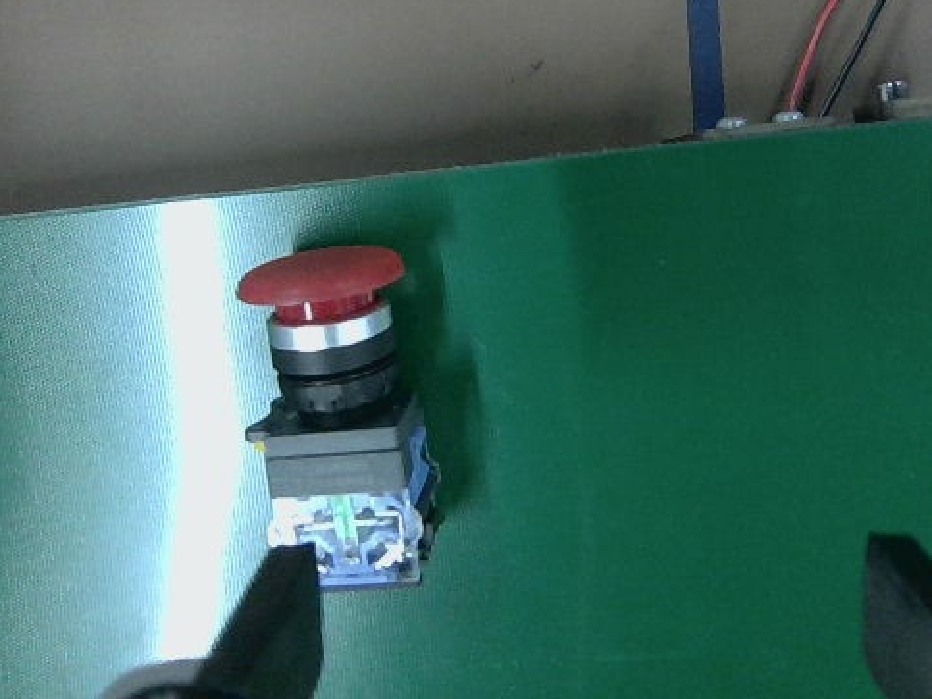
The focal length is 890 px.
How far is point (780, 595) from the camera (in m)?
0.233
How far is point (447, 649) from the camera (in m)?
0.239
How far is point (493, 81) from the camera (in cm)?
29.6
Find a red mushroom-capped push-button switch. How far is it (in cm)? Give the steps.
Location: (316, 285)
Endpoints: (240, 298), (403, 273)
Apparent size = √((403 - 240)² + (298 - 273)²) = 165 px
Real size ≈ 3.9 cm
Depth = focal length × real size / apparent size = 890 × 3.9 / 165 = 21.0 cm
